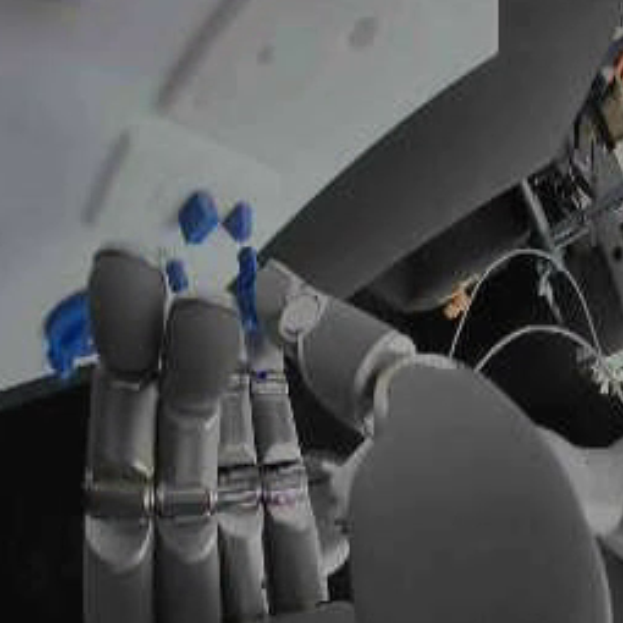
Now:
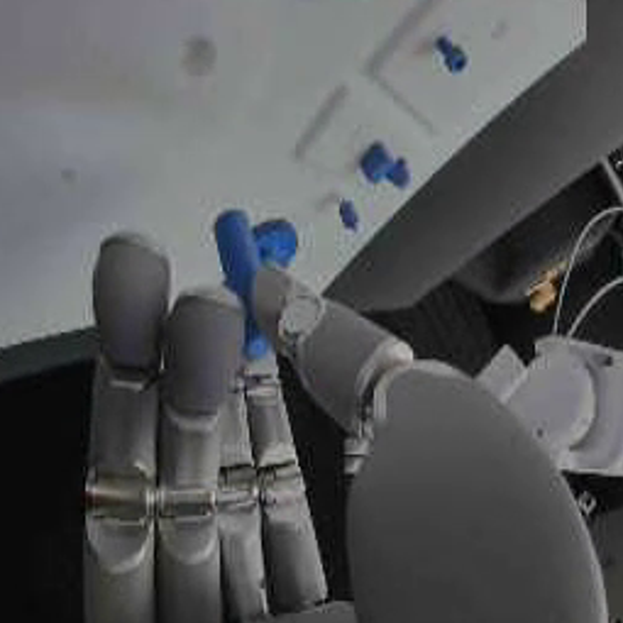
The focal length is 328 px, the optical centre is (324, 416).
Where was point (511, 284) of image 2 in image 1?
[422, 296]
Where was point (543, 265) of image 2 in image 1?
[455, 277]
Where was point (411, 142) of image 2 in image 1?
[248, 184]
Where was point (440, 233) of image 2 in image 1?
[326, 262]
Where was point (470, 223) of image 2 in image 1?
[362, 250]
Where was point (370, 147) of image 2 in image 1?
[187, 198]
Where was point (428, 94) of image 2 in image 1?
[264, 120]
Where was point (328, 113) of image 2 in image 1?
[113, 167]
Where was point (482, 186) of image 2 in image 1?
[371, 215]
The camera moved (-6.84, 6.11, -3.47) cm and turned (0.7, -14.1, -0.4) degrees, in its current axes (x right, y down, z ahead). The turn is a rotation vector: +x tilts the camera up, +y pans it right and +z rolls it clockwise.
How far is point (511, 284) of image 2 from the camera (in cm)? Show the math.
Match in image 1: (422, 296)
Lens distortion: too large to triangulate
Depth ≈ 127.9 cm
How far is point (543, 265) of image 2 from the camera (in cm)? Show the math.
Match in image 1: (455, 277)
Lens distortion: too large to triangulate
Depth ≈ 115.2 cm
